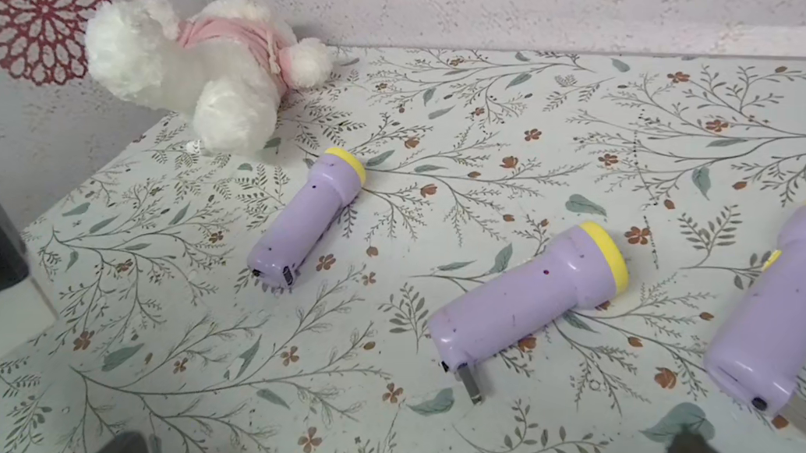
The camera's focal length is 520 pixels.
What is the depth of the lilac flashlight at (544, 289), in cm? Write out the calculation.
Actual size ≈ 12.1 cm
Opposite edges: (444, 367), (610, 238)
Size in the image = √((610 − 444)² + (367 − 238)²) = 210 px
Depth = focal length × actual size / size in the image = 520 × 12.1 / 210 = 30.0 cm
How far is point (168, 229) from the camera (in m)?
0.515
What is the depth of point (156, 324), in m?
0.420
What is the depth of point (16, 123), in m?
0.636
